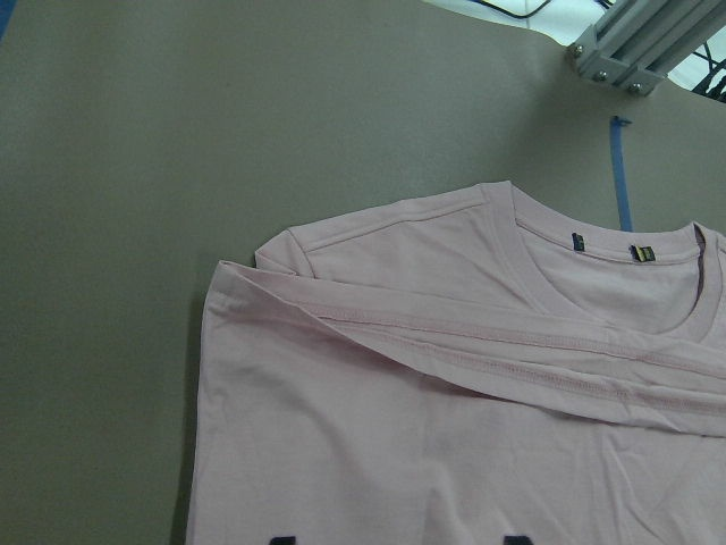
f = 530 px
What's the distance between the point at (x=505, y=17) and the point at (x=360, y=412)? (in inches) 19.2 inches
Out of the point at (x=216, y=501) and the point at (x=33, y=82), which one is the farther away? the point at (x=33, y=82)
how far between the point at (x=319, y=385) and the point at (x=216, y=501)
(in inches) 2.7 inches
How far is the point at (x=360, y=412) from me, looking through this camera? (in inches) 10.4 inches
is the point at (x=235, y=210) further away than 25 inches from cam nope
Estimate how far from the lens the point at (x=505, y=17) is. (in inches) 22.4 inches
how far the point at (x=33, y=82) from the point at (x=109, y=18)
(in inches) 2.3 inches
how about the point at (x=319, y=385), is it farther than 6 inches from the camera yep
